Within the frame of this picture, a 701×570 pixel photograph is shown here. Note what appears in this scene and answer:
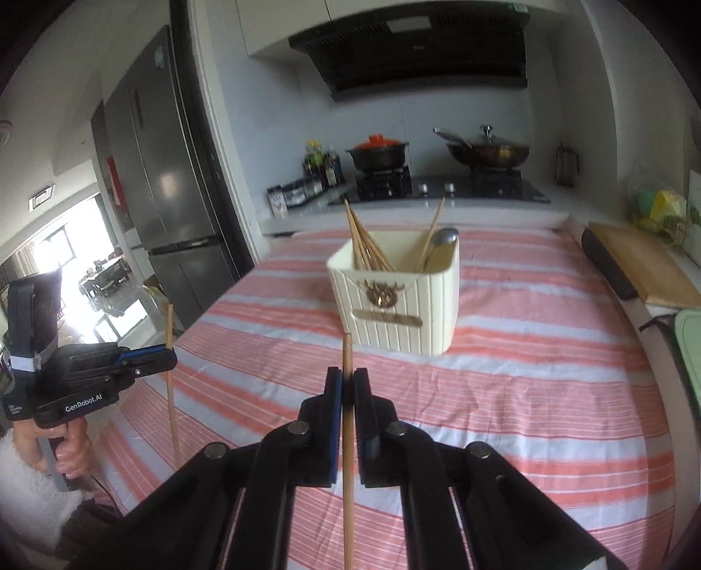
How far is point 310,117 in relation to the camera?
113.1 centimetres

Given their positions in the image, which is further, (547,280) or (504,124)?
(504,124)

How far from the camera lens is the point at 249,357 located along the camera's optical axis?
0.413 meters

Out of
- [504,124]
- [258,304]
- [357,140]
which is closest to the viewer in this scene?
[258,304]

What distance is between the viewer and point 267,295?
56.3 cm

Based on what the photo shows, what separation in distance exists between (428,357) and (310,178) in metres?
0.959

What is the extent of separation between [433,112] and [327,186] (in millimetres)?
613

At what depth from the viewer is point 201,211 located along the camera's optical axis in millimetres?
924

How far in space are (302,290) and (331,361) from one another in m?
0.221

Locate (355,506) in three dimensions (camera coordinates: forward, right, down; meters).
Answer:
(0.201, 0.010, 0.192)

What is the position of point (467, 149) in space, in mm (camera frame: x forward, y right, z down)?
(690, 385, -486)

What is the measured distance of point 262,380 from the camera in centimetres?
36.6

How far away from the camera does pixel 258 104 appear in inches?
32.09

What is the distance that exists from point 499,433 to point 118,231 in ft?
10.211

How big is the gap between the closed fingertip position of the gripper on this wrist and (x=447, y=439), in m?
0.185

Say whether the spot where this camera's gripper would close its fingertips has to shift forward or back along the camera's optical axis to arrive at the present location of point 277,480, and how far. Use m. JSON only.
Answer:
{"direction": "back", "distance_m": 0.074}

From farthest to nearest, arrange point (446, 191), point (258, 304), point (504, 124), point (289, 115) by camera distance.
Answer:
1. point (289, 115)
2. point (504, 124)
3. point (446, 191)
4. point (258, 304)

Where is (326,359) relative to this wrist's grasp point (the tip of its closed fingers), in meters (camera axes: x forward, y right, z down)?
(0.247, -0.029, 0.044)

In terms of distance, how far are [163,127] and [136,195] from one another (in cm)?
51.3

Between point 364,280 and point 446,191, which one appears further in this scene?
point 446,191

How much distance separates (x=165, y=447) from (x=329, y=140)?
137.9 cm

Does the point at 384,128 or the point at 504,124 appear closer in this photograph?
the point at 504,124

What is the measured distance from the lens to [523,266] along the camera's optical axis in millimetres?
452

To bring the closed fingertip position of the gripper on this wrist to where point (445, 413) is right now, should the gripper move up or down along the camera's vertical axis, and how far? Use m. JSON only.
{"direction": "down", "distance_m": 0.086}

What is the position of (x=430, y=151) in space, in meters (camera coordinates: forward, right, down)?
(1.049, 0.390, -0.693)

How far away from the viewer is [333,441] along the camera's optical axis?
76 mm

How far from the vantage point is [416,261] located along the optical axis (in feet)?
1.248
